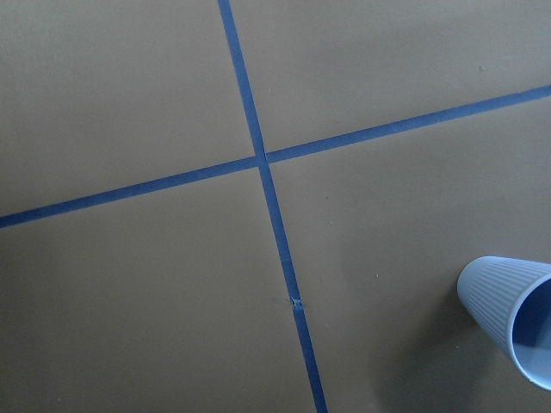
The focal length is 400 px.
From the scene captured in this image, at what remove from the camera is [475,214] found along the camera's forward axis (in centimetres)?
35.8

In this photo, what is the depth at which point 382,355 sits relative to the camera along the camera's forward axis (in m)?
0.366

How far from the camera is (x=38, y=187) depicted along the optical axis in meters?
0.360

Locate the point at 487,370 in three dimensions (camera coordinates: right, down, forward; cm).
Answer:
(19.4, 14.8, 36.6)

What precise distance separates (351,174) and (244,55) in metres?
0.141

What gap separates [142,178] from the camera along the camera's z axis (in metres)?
0.359

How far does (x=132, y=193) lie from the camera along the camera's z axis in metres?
0.359

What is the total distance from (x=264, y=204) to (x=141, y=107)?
13.9 centimetres

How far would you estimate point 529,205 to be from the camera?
1.171 feet

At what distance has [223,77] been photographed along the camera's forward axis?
0.353m

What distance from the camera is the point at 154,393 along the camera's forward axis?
370 millimetres

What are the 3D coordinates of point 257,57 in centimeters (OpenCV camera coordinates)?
(-1.6, -13.3, 35.1)

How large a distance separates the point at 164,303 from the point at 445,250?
0.847 ft

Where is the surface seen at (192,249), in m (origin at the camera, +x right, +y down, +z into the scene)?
(-0.075, 0.036, 0.362)

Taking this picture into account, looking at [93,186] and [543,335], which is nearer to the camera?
[543,335]

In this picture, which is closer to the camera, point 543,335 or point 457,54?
point 543,335

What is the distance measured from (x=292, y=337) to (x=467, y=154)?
0.745 feet

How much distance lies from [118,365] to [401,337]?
0.261m

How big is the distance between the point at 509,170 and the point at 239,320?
0.276 metres

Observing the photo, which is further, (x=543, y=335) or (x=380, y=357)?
(x=380, y=357)

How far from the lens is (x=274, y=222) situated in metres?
0.360
